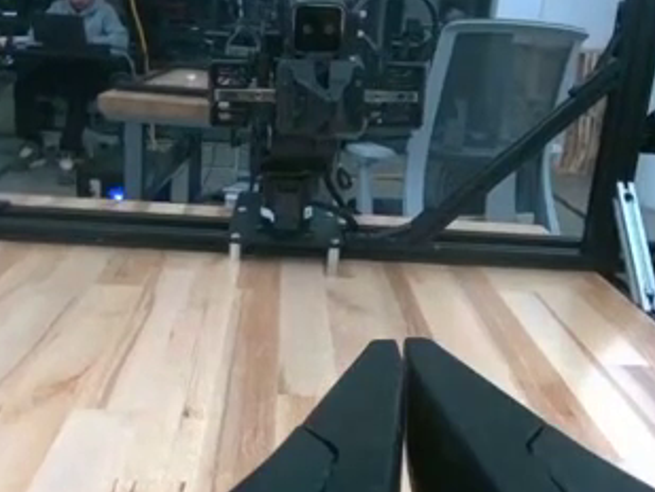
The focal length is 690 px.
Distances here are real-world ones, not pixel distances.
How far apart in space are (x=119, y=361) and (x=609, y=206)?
1.833ft

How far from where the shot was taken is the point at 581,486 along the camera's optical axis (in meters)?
0.061

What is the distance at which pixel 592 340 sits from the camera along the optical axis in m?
0.610

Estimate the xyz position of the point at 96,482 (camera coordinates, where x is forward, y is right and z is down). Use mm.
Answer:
(385, -128, 131)

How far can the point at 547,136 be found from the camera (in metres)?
0.757

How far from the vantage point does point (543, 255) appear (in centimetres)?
79.7

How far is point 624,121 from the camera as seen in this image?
74.8cm

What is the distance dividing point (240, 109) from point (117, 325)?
0.206 metres

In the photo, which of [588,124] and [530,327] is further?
[588,124]

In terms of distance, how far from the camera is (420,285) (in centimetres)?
70.8

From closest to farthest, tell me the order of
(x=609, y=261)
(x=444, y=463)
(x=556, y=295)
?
(x=444, y=463), (x=556, y=295), (x=609, y=261)

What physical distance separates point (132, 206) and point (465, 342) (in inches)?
19.24

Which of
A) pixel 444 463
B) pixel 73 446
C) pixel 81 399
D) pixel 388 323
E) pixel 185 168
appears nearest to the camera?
pixel 444 463

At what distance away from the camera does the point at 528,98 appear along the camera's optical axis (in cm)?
184.6

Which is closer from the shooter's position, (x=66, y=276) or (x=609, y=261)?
(x=66, y=276)

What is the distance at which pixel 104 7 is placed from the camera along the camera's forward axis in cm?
379.4

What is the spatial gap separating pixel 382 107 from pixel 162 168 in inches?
80.40

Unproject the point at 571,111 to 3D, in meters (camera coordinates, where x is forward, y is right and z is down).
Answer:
(0.751, 0.270, -0.149)

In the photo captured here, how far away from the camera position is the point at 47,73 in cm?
393.9

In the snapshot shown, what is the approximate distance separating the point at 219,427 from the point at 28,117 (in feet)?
13.159

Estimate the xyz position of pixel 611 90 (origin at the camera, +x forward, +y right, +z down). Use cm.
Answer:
(74.4, 31.3, -17.2)

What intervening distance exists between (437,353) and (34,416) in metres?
0.408

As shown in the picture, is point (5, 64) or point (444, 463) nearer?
point (444, 463)
